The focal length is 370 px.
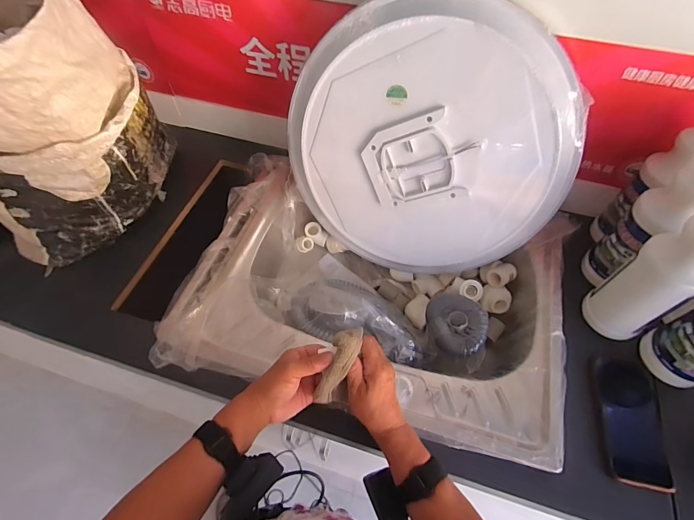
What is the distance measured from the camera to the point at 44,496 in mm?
1153

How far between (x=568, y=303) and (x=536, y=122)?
30.3cm

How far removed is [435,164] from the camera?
57.6 centimetres

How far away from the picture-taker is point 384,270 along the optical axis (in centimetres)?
78.5

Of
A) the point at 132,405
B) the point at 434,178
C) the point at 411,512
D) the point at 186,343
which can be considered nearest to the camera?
the point at 411,512

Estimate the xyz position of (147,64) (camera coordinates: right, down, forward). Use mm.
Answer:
(-402, -395, 748)

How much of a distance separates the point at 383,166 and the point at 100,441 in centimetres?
131.6

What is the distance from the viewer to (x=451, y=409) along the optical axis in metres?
0.502

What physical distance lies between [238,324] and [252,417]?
16.3 cm

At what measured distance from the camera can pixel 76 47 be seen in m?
0.419

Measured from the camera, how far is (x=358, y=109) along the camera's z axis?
22.22 inches

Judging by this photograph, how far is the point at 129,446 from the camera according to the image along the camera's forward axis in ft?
3.994

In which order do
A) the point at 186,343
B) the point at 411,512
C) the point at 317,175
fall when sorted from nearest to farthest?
1. the point at 411,512
2. the point at 186,343
3. the point at 317,175

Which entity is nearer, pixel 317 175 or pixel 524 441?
pixel 524 441

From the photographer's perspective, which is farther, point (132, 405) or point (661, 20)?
point (132, 405)

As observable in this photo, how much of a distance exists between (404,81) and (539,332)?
42.3 cm

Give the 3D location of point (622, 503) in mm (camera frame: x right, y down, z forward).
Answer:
(335, 296, 452)

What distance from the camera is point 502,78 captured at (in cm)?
48.4

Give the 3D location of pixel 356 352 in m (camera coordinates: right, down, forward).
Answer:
(0.011, 0.112, 0.452)

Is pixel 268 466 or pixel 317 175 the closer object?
pixel 268 466

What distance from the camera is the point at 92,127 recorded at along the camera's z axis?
0.462 m

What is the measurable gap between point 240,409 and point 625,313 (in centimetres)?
53.9

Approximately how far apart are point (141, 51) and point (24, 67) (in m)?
0.421
